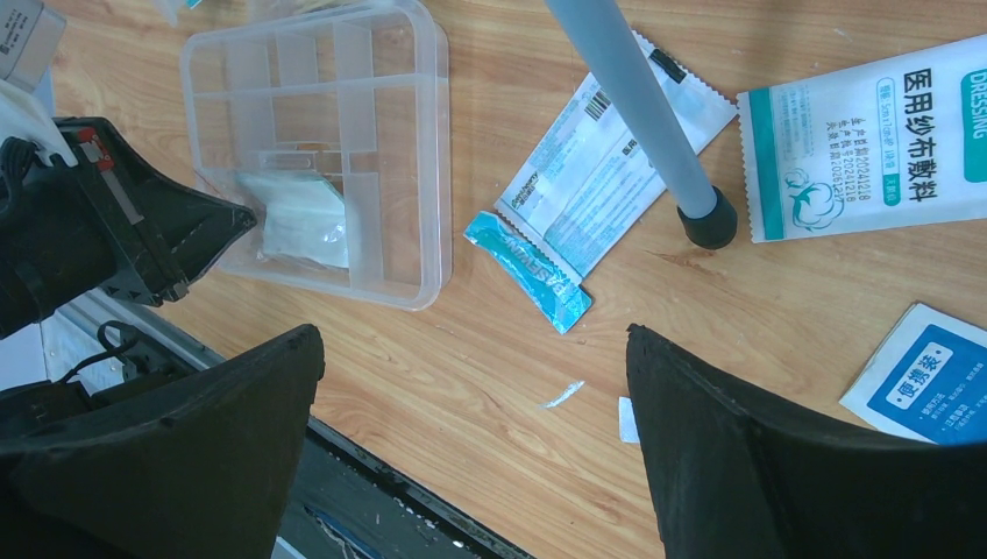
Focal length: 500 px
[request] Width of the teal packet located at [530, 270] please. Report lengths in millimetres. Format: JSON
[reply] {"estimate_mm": 20}
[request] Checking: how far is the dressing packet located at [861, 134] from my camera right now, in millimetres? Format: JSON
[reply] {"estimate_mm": 176}
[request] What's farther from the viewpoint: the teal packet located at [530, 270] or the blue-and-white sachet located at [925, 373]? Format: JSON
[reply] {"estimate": "teal packet"}
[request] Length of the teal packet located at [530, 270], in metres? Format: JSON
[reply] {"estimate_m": 0.074}
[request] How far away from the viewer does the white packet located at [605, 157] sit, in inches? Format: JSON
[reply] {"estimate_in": 8.8}
